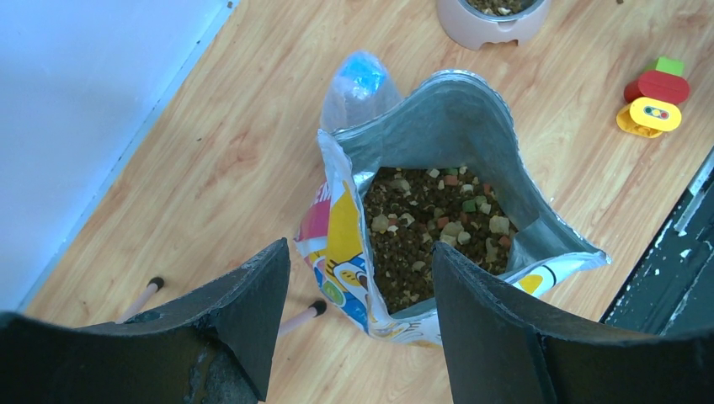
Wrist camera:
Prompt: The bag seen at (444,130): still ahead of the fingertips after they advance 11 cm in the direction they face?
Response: yes

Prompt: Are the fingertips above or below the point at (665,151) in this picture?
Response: below

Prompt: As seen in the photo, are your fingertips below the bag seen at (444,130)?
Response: yes

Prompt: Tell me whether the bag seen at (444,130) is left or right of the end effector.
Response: right

